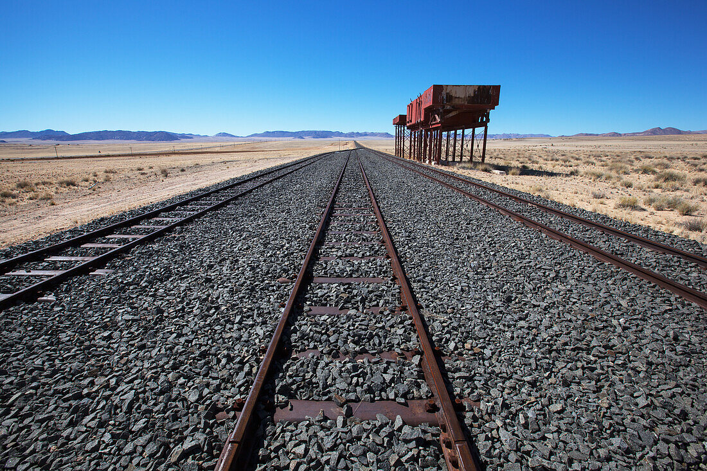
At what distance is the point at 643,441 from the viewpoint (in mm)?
2420

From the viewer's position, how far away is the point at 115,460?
90.7 inches

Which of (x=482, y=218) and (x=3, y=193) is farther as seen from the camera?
(x=3, y=193)

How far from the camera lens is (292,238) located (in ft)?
23.9

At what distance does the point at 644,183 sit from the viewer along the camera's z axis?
18.0m

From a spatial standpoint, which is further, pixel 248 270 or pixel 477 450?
pixel 248 270

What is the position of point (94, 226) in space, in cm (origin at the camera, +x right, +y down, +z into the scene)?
(-668, -23, 871)

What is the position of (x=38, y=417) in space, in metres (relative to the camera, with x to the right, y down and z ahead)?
(-2.47, 1.43, 2.65)

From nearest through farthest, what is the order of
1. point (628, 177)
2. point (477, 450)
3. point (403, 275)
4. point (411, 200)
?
point (477, 450) → point (403, 275) → point (411, 200) → point (628, 177)

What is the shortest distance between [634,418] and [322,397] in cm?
244

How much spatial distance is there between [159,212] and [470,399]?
32.8ft

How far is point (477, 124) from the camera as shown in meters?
26.1

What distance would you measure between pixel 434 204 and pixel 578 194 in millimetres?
8339

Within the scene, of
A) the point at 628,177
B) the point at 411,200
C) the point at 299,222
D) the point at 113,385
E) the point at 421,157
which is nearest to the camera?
the point at 113,385

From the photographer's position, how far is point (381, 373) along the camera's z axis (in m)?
3.10

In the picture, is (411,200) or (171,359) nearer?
(171,359)

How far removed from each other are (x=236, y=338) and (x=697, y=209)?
14.8m

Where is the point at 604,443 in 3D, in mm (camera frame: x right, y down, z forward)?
(1803, 1491, 2424)

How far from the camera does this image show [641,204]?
12.4 m

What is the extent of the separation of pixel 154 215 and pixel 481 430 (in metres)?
10.0

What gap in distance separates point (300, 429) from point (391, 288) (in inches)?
98.9

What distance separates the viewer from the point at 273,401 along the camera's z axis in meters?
2.77

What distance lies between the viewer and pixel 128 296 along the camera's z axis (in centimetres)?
471
